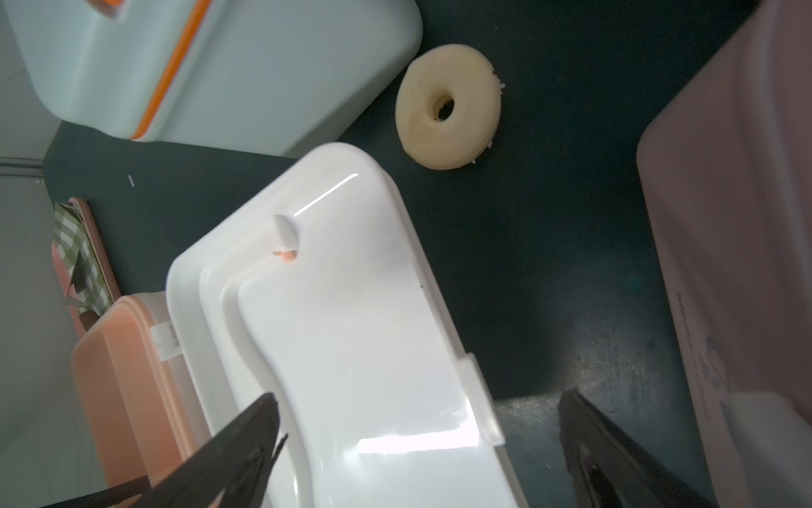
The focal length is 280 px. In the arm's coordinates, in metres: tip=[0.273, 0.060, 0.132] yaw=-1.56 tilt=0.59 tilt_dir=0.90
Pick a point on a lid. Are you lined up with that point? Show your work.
Lid: at (331, 330)
Spot straight below the gripper: (444, 373)
Offset right in the image: about -0.060 m
Offset up in the image: about 0.008 m
Image right, in the arm's axes = (cos(yaw), sin(yaw)) = (cos(-1.56), sin(-1.56)) = (0.011, -1.000)
Image up, in the arm's axes = (-sin(yaw), cos(yaw)) = (1.000, 0.011)
Move = offset right * image right + offset up * image up = -0.060 * (0.011, -1.000) + 0.008 * (1.000, 0.011) = (0.007, 0.060) m
New position = tip + move = (0.273, 0.060) + (0.007, 0.060) = (0.280, 0.120) m
Length of the move = sqrt(0.007^2 + 0.060^2) = 0.060 m
Lined up (within 0.02 m)? 0.060 >= 0.02, so no
